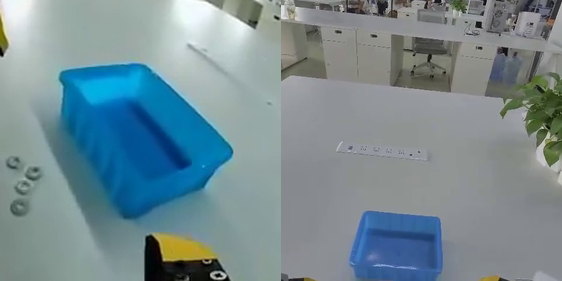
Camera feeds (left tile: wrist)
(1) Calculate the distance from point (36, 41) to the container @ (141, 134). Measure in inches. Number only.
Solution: 10.4
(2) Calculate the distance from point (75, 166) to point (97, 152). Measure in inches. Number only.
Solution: 1.1
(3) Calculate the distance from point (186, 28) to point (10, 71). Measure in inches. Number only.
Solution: 20.8
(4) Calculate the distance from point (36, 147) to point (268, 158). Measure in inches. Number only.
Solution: 12.4
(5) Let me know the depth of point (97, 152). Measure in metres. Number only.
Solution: 0.250
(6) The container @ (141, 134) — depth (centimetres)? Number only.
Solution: 31.8
